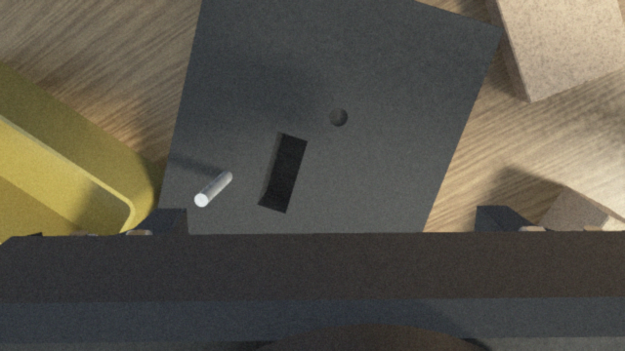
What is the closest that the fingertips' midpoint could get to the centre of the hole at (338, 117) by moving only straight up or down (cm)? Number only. 2.4
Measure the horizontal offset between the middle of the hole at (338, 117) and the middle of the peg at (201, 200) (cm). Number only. 6.6
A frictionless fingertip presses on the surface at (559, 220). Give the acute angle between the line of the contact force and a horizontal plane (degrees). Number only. 0
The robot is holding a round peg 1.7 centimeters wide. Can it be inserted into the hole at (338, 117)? No.
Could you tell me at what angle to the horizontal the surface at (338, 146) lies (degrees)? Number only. 0
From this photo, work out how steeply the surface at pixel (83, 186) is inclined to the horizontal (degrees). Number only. 0
